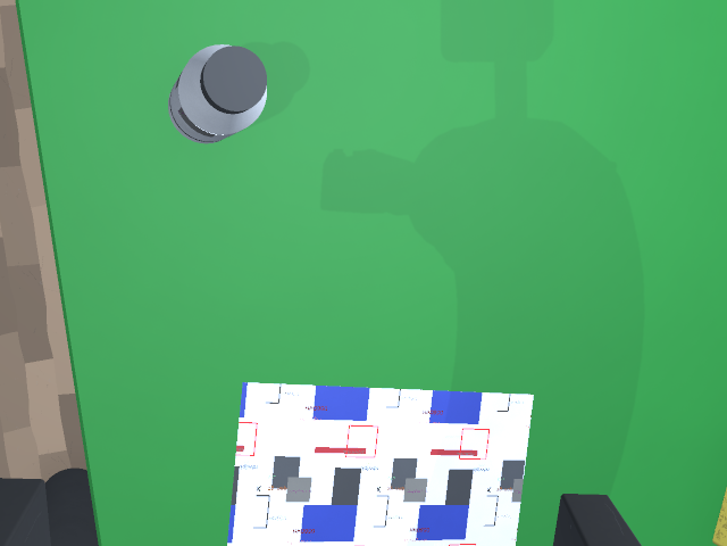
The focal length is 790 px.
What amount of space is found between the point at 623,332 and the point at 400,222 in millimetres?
193

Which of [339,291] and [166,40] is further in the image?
[339,291]

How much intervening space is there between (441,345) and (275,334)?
0.116m

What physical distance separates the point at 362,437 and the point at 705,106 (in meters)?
0.348

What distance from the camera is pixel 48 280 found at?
107.2 centimetres

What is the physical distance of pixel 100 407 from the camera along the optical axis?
0.476 meters

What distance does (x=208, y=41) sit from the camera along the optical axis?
476 mm

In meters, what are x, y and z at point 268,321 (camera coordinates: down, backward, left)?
(0.031, -0.504, 0.061)

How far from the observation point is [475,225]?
54.3cm

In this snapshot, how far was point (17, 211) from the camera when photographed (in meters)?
1.051

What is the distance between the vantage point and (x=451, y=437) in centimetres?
55.2

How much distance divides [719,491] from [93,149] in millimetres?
528

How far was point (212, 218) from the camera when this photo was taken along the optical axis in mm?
487

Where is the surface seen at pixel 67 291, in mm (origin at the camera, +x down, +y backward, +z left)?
(11, -464, 177)

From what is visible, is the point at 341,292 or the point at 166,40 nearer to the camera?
the point at 166,40

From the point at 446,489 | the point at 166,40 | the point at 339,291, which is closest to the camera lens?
the point at 166,40

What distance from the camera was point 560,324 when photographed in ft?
1.872
